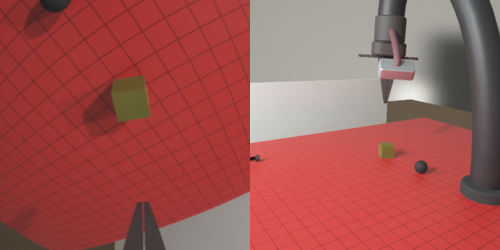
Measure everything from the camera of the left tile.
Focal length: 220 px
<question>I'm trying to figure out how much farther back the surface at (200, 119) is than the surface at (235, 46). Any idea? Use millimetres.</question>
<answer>Around 51 millimetres deeper.</answer>
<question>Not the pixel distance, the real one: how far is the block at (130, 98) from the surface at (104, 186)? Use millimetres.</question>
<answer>It comes to 166 millimetres.</answer>
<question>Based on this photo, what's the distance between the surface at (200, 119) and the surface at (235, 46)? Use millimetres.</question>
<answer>It comes to 91 millimetres.</answer>
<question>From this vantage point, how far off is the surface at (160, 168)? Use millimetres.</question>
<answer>I'd estimate 285 millimetres.</answer>
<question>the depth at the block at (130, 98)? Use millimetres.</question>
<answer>The camera is 193 millimetres from the block at (130, 98).</answer>
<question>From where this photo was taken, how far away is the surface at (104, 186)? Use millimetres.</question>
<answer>Its depth is about 309 millimetres.</answer>
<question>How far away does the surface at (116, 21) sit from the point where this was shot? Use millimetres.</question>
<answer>Looks like 183 millimetres.</answer>
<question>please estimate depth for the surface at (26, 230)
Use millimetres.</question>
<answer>Roughly 414 millimetres.</answer>
